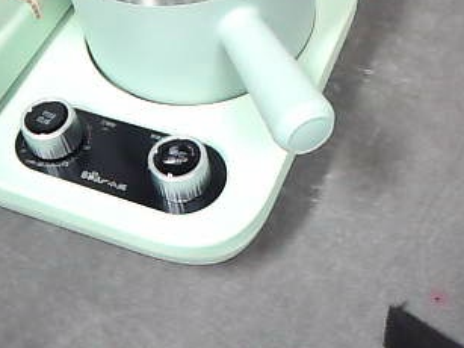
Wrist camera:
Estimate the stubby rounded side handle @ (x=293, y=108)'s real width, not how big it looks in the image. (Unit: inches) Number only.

1.1

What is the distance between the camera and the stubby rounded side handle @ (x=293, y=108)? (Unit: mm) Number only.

319

